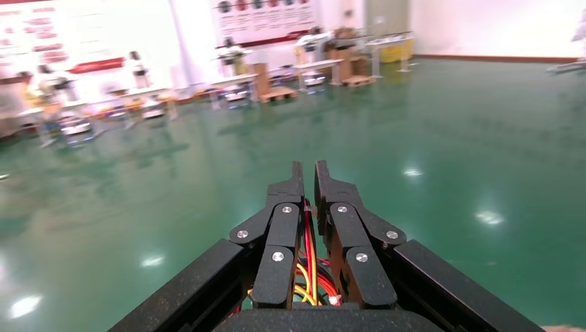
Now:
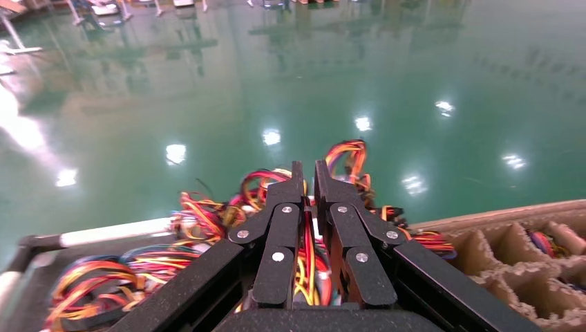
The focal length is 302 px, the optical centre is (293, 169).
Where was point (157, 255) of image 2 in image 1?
out of view
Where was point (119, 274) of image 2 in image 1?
out of view
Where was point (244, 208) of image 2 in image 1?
out of view
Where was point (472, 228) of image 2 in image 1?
out of view
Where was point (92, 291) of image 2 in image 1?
out of view
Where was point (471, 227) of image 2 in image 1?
out of view
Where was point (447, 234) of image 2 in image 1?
out of view
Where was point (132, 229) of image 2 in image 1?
out of view
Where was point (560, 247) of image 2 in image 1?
out of view
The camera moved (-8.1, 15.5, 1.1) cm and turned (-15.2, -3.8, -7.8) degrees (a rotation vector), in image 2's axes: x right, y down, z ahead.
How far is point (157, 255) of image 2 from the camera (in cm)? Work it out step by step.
Same point in image 1: out of view, so can't triangulate
Depth ≈ 36.5 cm
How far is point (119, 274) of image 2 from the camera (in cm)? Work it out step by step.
Same point in image 1: out of view, so can't triangulate
Depth ≈ 39.1 cm
